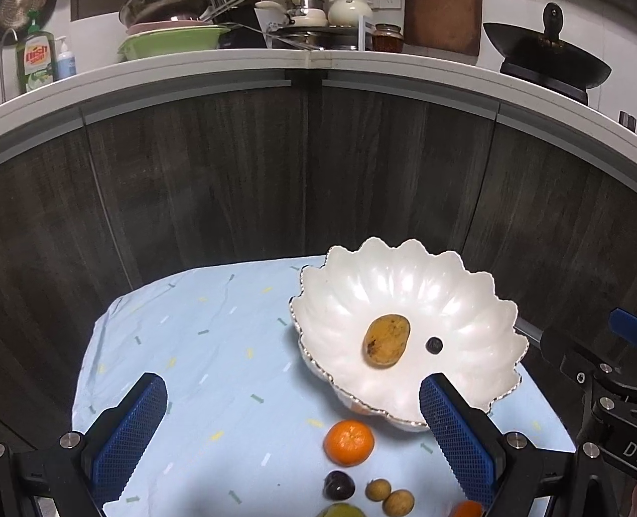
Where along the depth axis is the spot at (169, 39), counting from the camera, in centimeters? I'd say 54.0 centimeters.
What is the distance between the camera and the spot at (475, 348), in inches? The depth is 13.7 inches.
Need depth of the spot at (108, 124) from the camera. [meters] About 0.328 meters from the camera.
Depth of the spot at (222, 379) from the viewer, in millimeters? The camera is 311 millimeters from the spot at (222, 379).
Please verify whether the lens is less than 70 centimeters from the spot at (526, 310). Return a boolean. true
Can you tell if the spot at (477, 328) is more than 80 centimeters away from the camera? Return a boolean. false
